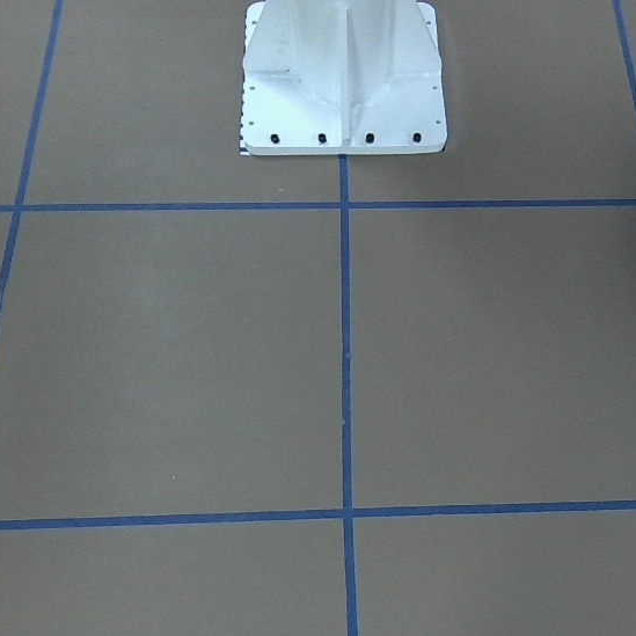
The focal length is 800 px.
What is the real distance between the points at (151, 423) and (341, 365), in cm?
21.7
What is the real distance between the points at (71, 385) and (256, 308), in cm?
22.0
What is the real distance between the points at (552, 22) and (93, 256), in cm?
71.5
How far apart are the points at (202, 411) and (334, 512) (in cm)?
18.6
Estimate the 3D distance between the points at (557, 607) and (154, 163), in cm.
72.3
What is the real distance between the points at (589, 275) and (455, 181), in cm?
20.9
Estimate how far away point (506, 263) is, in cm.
97.0
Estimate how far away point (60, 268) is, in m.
0.933
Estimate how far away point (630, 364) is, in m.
0.926
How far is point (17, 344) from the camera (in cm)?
89.3
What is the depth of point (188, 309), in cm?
92.3
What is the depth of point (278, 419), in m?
0.872
